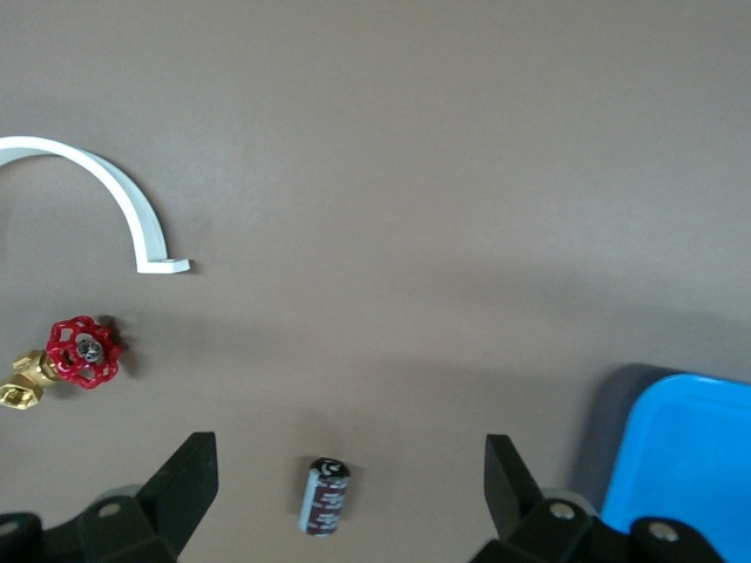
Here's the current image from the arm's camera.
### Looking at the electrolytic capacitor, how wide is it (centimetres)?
around 3 centimetres

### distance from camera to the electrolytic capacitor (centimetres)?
around 32 centimetres

